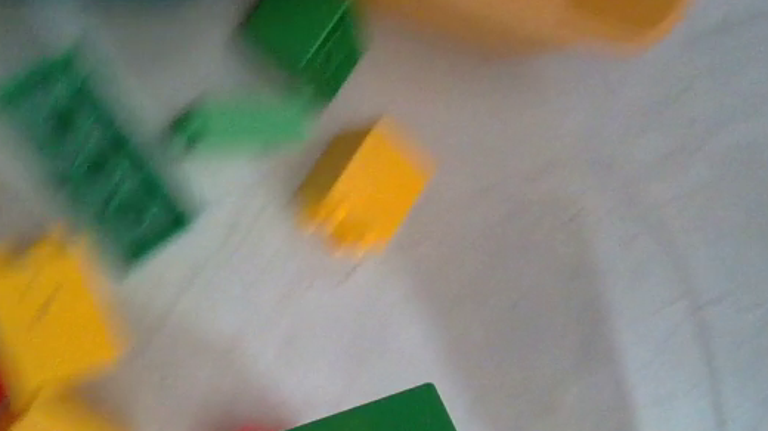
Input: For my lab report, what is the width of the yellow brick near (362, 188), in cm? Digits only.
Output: 4
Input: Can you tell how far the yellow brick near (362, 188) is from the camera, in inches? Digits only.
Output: 8
